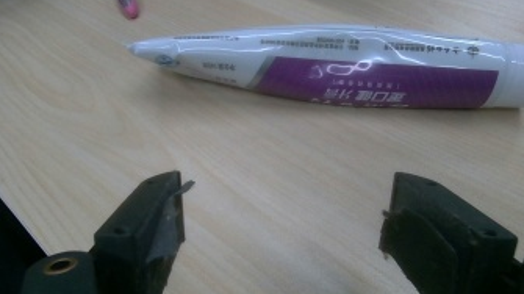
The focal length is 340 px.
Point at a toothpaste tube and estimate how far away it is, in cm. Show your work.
Position in the image: (338, 64)
Edge pixels: (342, 103), (344, 25)
Size in the image = sqrt((344 - 342)^2 + (103 - 25)^2) = 78 px
Real size: about 3.6 cm
Depth = focal length * real size / size in the image = 340 * 3.6 / 78 = 15.7 cm
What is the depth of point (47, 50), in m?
0.232
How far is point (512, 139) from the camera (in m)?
0.155
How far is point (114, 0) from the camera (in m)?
0.258
